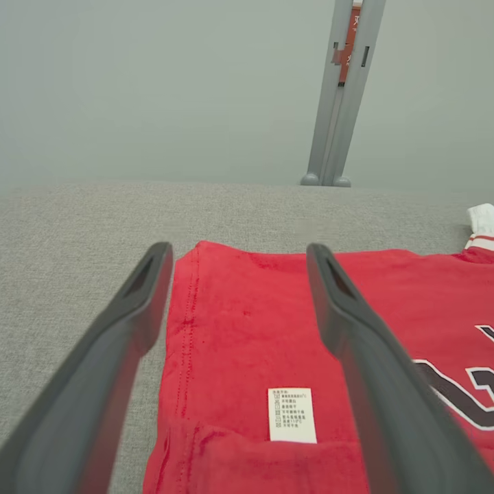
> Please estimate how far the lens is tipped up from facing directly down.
About 51°.
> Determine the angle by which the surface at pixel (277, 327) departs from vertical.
About 83°.
